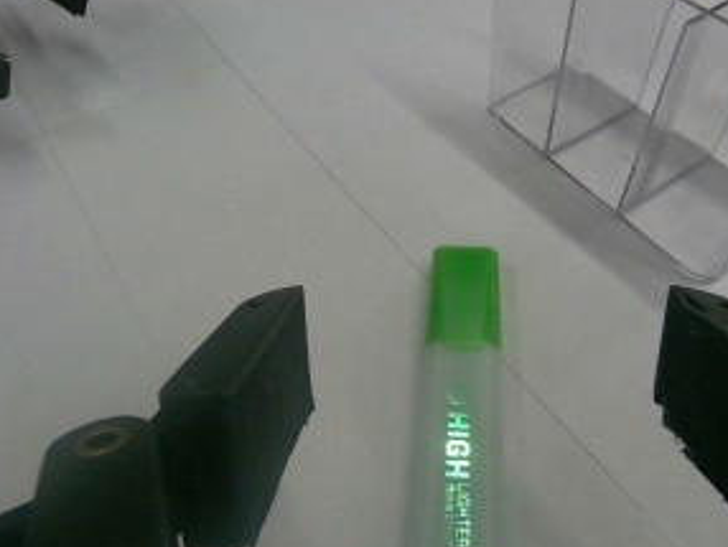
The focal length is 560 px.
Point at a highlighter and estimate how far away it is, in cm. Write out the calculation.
Location: (456, 408)
Endpoints: (416, 421), (500, 421)
Span in the image = 500 - 416 = 84 px
Actual span: about 2.4 cm
Depth = focal length * actual span / span in the image = 560 * 2.4 / 84 = 16.0 cm
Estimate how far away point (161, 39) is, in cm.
29.5
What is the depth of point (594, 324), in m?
0.191
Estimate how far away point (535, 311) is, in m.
0.194
